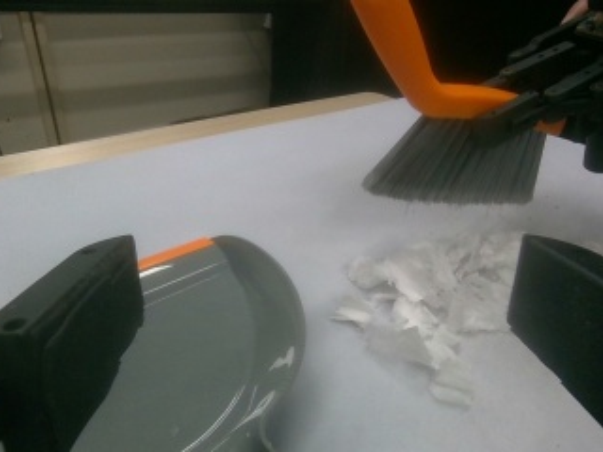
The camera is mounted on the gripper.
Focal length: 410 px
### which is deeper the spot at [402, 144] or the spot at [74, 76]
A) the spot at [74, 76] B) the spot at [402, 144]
A)

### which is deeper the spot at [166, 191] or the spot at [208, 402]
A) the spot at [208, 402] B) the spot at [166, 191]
B)

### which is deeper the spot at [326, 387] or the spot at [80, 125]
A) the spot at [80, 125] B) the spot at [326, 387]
A)

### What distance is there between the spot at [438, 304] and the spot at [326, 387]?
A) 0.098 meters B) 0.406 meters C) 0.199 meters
A)

